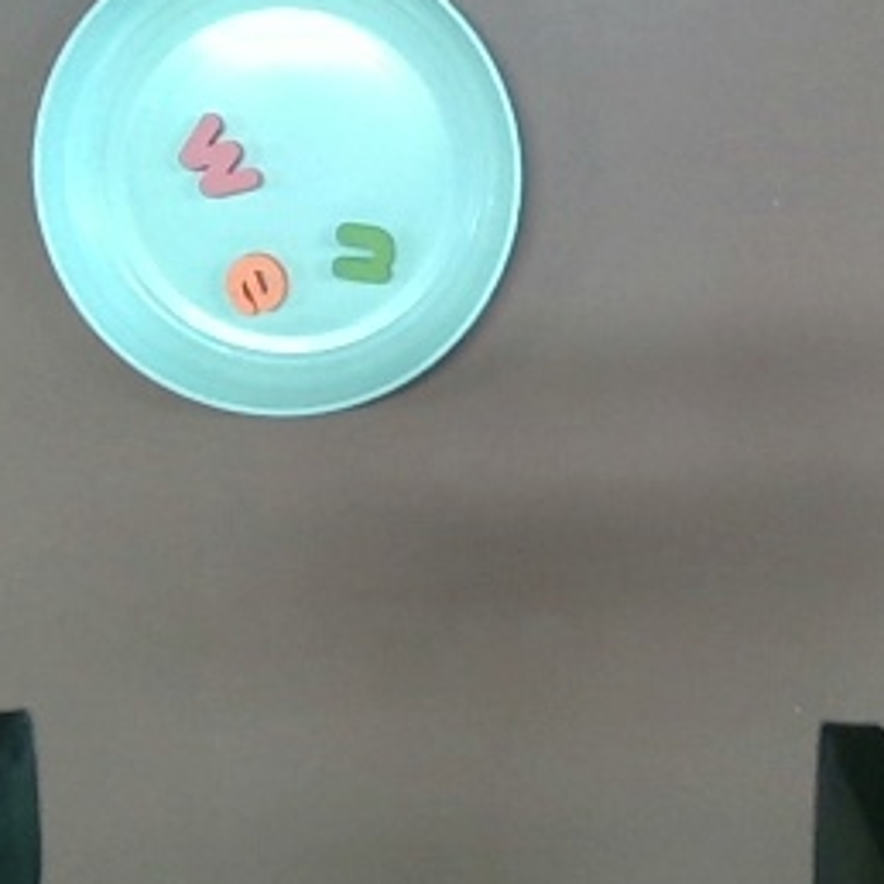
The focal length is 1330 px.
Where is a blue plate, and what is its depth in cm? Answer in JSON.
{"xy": [279, 125], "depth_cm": 55.4}
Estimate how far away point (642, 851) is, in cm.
59.7
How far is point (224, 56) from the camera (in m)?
0.551
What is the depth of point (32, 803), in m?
0.154
